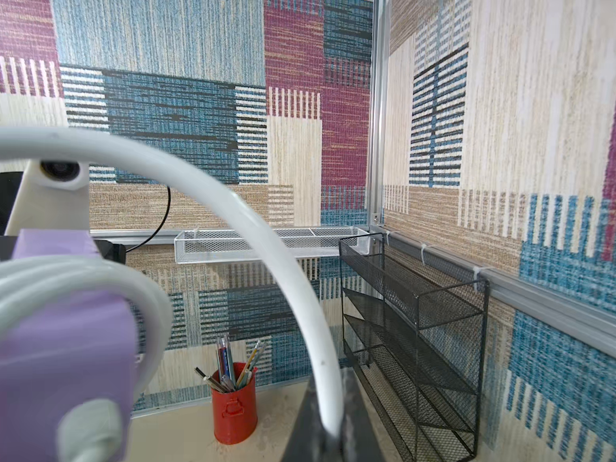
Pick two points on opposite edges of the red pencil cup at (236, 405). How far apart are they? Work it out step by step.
Real size ≈ 8.7 cm
Edges: (212, 406), (255, 405)
Apparent size = sqrt((255 - 212)^2 + (406 - 405)^2) = 43 px
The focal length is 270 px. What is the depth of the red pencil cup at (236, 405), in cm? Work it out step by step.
Depth = focal length * real size / apparent size = 270 * 8.7 / 43 = 54.6 cm
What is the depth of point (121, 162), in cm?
6.2
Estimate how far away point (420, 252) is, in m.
0.537
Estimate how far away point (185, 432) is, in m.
0.586
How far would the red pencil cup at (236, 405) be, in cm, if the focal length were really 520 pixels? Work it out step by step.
Depth = focal length * real size / apparent size = 520 * 8.7 / 43 = 105.2 cm
